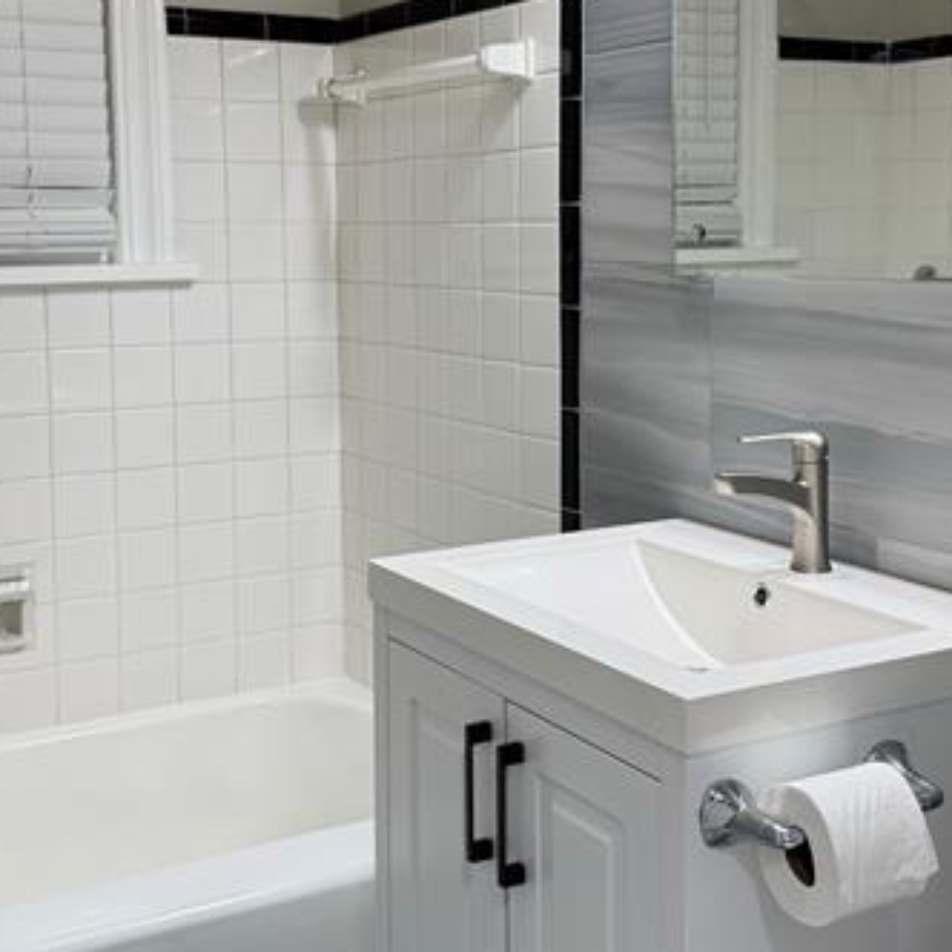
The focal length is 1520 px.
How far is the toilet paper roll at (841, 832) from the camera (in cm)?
132.8
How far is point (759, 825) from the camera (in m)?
1.350
